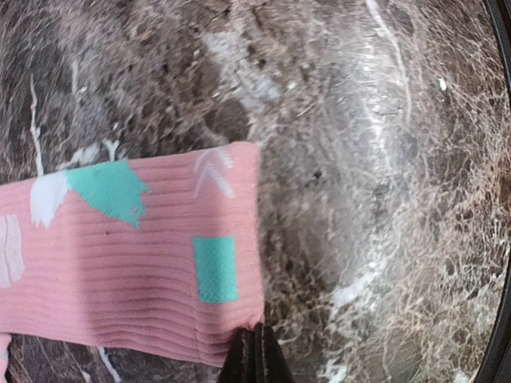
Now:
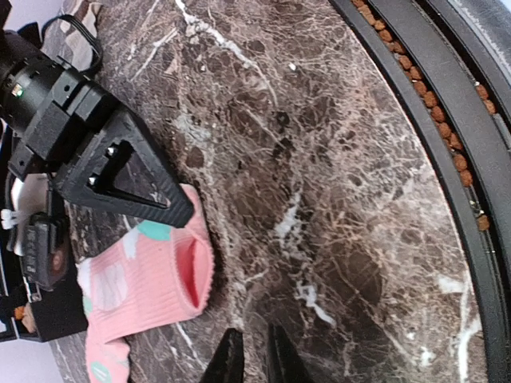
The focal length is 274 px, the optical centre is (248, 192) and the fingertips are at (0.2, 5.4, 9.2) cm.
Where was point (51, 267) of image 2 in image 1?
out of view
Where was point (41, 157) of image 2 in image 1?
out of view
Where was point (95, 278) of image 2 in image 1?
out of view
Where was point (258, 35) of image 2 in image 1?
[408, 7]
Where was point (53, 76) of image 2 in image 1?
out of view
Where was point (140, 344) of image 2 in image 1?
[29, 344]
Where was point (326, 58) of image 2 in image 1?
[479, 106]
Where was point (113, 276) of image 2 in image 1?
[2, 236]
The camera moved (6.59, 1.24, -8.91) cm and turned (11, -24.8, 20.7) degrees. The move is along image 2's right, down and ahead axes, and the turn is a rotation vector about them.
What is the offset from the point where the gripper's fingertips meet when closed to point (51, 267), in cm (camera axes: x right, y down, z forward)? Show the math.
Same point in image 1: out of view, so can't triangulate
Depth by eye ≈ 15.3 cm
Right of the camera ≈ -13.9 cm
Down from the camera ≈ 5.3 cm
From the fingertips = (right, down, depth) - fingertips = (-13.9, 5.3, 15.3) - (0.2, 5.4, 9.2) = (-14.1, -0.1, 6.1) cm
Between the fingers? no
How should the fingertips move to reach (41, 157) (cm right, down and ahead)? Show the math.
Same point in image 1: out of view, so can't triangulate
Depth by eye ≈ 12.0 cm
Right of the camera ≈ -11.4 cm
Down from the camera ≈ -1.9 cm
From the fingertips = (right, down, depth) - fingertips = (-11.4, -1.9, 12.0) - (0.2, 5.4, 9.2) = (-11.6, -7.3, 2.8) cm
Between the fingers? no
